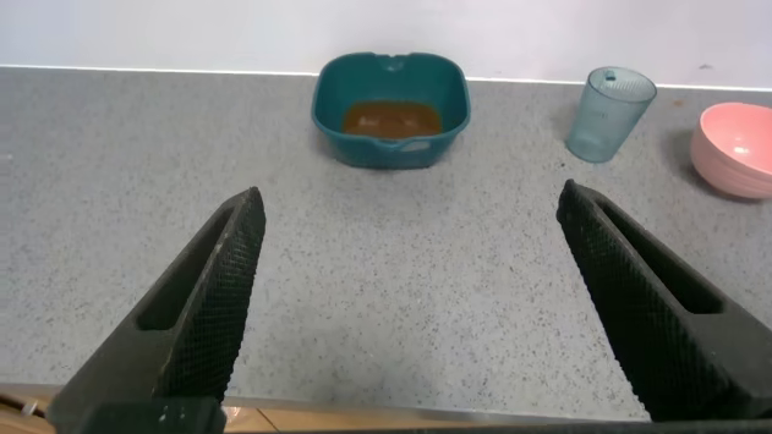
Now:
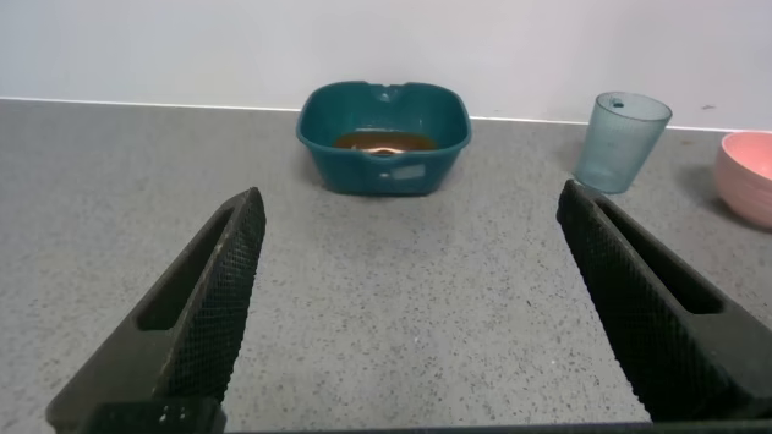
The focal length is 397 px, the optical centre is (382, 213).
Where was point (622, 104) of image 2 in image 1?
[614, 77]
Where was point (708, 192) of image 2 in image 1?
[685, 159]
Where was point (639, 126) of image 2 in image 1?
[623, 107]
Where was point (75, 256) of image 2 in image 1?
[134, 231]
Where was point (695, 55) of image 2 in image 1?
[697, 17]
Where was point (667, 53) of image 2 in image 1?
[669, 15]
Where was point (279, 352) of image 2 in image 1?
[312, 312]
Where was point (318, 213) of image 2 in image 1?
[334, 187]
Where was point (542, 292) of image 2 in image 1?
[523, 259]
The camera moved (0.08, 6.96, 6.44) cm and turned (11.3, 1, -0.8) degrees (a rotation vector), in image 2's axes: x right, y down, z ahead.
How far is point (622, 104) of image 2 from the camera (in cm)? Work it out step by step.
Match in image 1: (614, 77)
Lens distortion: small
Without the rotation = (614, 77) rotated by (-11.3, -1, 0.8) degrees = (596, 164)
Shift in y = 164 - 104 = 60 px
Pixels from centre = 164 - 213 = -49 px
Depth = (focal length · move down - pixels from centre · move ahead) / shift = (397 · 6.96 - (-49) · 6.44) / 60 = (2763.12 - (-315.56)) / 60 = 3078.68 / 60 = 51.3 cm
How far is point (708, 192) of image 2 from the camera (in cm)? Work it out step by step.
Match in image 1: (685, 159)
Lens distortion: small
Without the rotation = (685, 159) rotated by (-11.3, -1, 0.8) degrees = (673, 242)
Shift in y = 242 - 192 = 50 px
Pixels from centre = 242 - 213 = 29 px
Depth = (focal length · move down - pixels from centre · move ahead) / shift = (397 · 6.96 - 29 · 6.44) / 50 = (2763.12 - 186.76) / 50 = 2576.36 / 50 = 51.5 cm
